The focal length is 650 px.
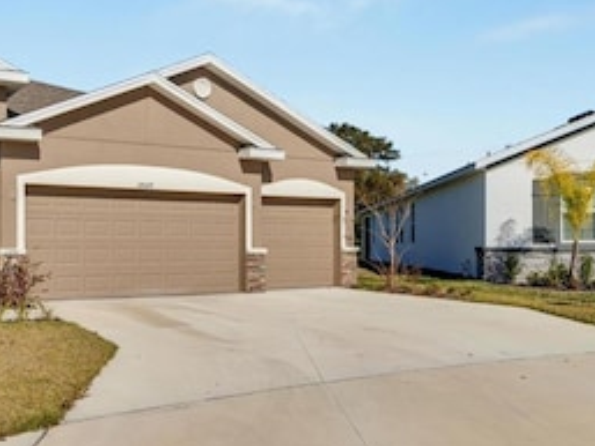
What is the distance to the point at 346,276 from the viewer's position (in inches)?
727

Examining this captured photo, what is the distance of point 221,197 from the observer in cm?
1572

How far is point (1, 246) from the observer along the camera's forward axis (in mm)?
12244

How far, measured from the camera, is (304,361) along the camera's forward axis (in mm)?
8200

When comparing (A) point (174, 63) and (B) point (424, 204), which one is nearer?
(A) point (174, 63)

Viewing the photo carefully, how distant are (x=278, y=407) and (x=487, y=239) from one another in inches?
638

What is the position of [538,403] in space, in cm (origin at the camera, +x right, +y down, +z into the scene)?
(219, 172, 699)

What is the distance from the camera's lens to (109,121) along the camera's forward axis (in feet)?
46.1

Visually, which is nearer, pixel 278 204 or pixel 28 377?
pixel 28 377

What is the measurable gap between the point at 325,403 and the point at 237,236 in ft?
32.1

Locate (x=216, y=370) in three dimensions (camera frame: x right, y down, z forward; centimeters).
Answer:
(-96, 169, 745)

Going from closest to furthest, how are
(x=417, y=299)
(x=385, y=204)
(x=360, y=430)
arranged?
(x=360, y=430) < (x=417, y=299) < (x=385, y=204)

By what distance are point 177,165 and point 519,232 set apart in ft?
36.4

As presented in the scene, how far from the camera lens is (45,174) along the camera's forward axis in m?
12.8

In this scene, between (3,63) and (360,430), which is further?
(3,63)

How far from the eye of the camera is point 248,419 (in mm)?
5743

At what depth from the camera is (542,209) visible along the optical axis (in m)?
21.3

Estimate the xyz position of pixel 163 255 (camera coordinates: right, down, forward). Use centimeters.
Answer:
(-312, 75, 1464)

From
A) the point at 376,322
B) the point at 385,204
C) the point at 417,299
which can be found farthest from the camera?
the point at 385,204

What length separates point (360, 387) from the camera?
23.4 feet

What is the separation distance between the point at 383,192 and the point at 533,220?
26.1ft

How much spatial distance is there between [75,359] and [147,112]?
8.46 m

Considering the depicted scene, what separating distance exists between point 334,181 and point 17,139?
9176 mm
